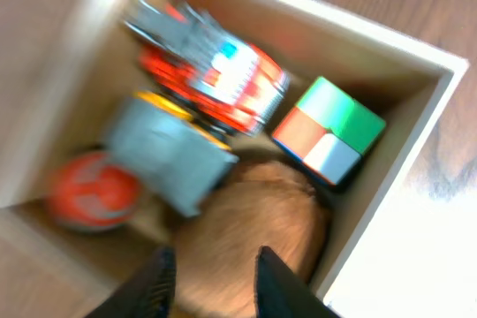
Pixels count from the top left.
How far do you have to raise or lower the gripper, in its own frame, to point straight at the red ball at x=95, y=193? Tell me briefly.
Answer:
It's 3.0 centimeters down.
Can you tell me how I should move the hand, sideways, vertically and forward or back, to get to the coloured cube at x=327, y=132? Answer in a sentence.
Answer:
In the tool frame, the coloured cube at x=327, y=132 is offset from the fingertips by 7.5 centimeters to the right, 0.6 centimeters up and 10.2 centimeters forward.
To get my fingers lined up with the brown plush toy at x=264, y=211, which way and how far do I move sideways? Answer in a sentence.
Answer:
In the left-right direction, the brown plush toy at x=264, y=211 is displaced from the claw by 3.1 centimeters to the right.
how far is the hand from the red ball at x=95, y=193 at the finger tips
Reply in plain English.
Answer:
Straight-line range from the fingertips to the red ball at x=95, y=193: 11.8 centimeters.
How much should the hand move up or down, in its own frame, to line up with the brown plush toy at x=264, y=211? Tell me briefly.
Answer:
Shift 2.6 centimeters down.
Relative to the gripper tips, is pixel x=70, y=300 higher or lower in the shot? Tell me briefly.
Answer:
Pixel x=70, y=300 is lower in the shot.
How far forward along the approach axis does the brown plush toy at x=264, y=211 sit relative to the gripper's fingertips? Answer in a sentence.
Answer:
The approach-axis offset between the TCP and the brown plush toy at x=264, y=211 is 6.2 centimeters.
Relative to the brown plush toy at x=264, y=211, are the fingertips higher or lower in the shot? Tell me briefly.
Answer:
The fingertips are lower in the shot.
